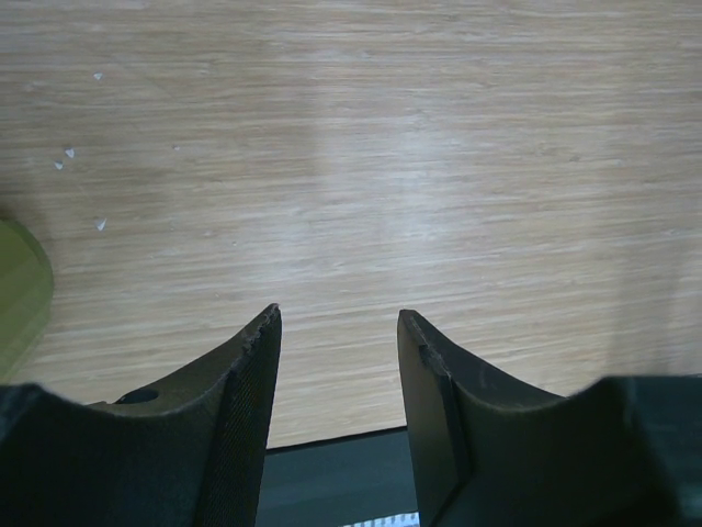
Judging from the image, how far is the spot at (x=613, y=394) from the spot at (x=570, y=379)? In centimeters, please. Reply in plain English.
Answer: From the spot at (x=613, y=394) to the spot at (x=570, y=379) it is 45.9 centimetres.
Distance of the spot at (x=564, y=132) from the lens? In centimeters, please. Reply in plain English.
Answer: The spot at (x=564, y=132) sits 34.4 centimetres from the camera.
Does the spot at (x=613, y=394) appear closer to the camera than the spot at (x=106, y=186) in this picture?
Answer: Yes.
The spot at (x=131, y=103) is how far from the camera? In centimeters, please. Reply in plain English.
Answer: The spot at (x=131, y=103) appears at a camera distance of 27.4 centimetres.
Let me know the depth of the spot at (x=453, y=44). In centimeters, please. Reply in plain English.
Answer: The spot at (x=453, y=44) has a depth from the camera of 30.3 centimetres.
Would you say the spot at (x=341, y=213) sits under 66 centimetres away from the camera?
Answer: Yes.
